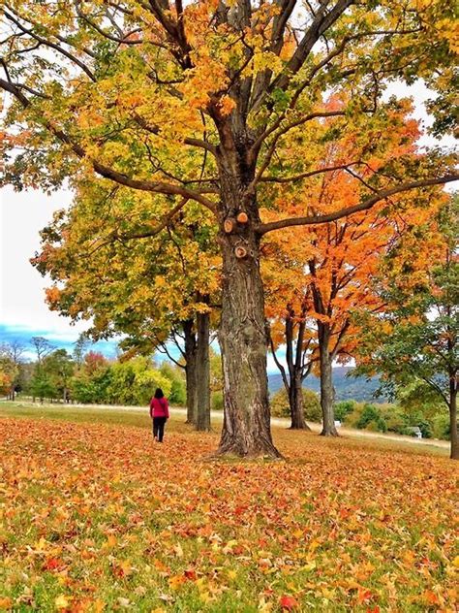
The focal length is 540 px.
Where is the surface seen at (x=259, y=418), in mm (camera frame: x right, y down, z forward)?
(583, 2207, 10688)

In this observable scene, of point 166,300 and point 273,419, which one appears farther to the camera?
point 273,419

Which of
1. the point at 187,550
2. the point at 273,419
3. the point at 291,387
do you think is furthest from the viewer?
the point at 273,419

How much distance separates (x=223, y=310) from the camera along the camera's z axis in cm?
1109

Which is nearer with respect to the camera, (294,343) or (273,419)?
(294,343)

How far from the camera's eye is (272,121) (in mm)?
11273

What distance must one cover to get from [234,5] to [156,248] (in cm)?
619

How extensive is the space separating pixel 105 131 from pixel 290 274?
41.2 feet

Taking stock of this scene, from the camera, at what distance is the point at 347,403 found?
60.3 metres

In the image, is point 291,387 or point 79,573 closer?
point 79,573

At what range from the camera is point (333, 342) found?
110 feet

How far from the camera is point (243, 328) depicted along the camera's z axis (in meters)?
10.8

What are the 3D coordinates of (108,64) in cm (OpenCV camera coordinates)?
(-223, -446, 1000)

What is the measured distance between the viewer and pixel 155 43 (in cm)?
1049

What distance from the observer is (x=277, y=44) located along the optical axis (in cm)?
1136

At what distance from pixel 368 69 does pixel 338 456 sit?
974 centimetres

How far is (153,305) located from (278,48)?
9.64m

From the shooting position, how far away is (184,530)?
5250 mm

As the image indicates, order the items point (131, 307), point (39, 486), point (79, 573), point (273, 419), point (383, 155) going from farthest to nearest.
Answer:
point (273, 419)
point (131, 307)
point (383, 155)
point (39, 486)
point (79, 573)

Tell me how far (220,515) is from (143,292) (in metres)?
11.7

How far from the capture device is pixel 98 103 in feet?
31.7

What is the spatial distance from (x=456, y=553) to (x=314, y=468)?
5527 mm

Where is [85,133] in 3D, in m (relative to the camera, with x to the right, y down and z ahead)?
(-2.67, -3.21, 10.05)
